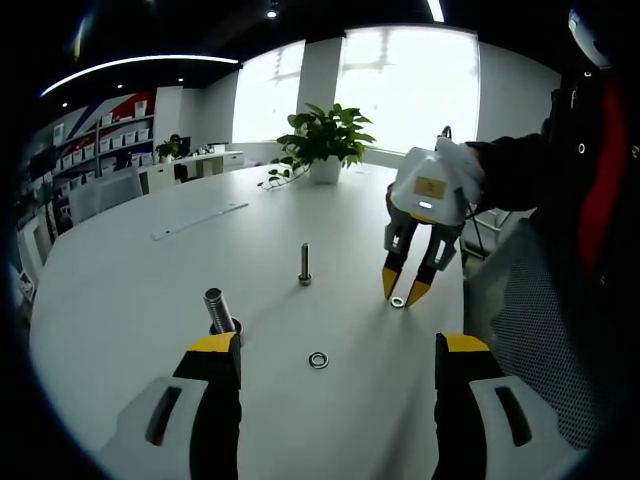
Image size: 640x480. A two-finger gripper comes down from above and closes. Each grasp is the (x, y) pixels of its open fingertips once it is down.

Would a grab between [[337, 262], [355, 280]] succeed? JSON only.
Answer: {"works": false, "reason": "misses"}

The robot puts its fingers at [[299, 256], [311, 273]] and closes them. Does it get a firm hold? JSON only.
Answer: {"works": true}

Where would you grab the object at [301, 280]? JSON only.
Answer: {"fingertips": [[294, 256], [316, 273]]}

